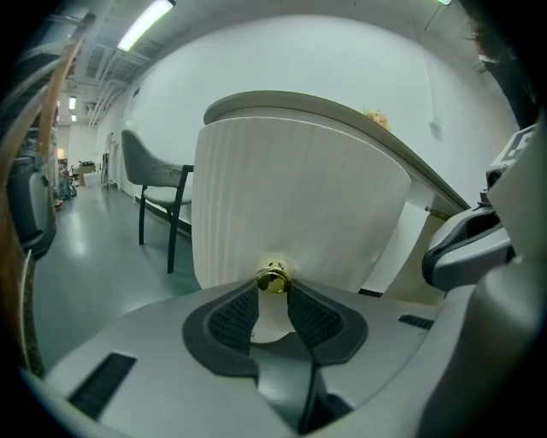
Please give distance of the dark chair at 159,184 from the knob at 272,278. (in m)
roughly 0.726 m
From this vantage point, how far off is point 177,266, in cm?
74.0 cm or so.
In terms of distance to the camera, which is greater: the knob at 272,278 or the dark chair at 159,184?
The dark chair is farther.
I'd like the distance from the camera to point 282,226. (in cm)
Estimated at 10.8 cm.
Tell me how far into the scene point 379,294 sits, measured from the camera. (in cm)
Approximately 74.9 cm.
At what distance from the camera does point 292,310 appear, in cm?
It's roughly 9.9 cm from the lens.
